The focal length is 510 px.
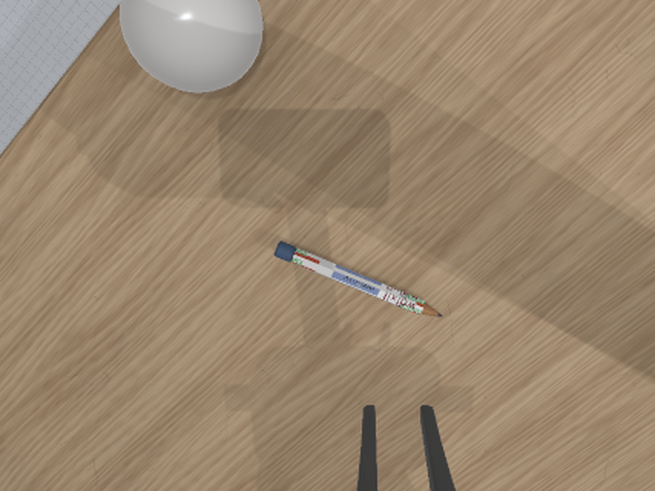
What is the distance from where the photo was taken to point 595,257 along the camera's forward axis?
0.270 m

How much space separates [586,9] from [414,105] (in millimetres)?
90

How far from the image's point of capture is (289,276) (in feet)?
0.940

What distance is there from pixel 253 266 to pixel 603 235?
18.9 cm

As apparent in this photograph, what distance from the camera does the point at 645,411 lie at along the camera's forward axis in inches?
11.95

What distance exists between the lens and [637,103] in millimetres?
239

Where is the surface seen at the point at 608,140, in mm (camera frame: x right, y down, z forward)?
(141, -53, 246)

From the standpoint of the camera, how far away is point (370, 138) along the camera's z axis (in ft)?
0.836

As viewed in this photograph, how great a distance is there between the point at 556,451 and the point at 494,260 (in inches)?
5.40

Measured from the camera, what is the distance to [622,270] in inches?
10.68

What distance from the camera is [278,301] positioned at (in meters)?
0.293

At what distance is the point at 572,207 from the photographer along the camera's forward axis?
0.854ft

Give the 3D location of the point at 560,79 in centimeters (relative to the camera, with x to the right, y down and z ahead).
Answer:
(11.3, -8.1, 23.7)
